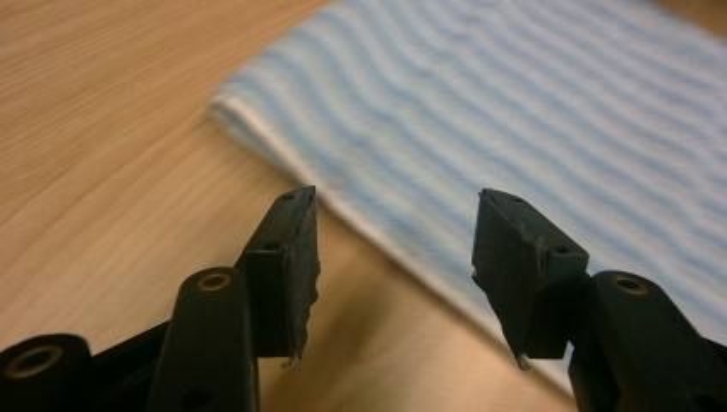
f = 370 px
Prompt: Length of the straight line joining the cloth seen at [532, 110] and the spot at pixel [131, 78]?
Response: Around 20.0 cm

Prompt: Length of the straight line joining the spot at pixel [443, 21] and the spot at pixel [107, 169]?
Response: Around 19.1 cm

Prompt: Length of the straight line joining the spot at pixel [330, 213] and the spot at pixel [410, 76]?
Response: Around 9.0 cm

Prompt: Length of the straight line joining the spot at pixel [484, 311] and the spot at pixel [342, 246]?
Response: Around 6.2 cm

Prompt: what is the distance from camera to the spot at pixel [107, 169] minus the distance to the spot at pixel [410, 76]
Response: Around -4.5 cm

